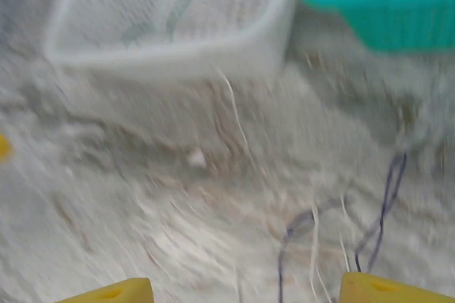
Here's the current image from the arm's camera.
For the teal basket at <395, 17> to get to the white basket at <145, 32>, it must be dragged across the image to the left.
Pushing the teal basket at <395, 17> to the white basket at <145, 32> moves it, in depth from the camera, farther
